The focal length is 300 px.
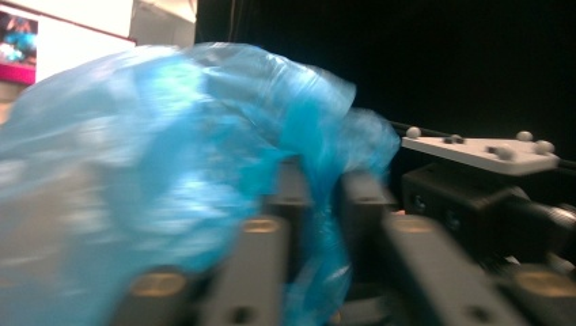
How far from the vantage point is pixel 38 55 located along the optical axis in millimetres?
1372

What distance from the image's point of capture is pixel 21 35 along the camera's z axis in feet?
4.296

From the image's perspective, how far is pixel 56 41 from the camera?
140.2 centimetres
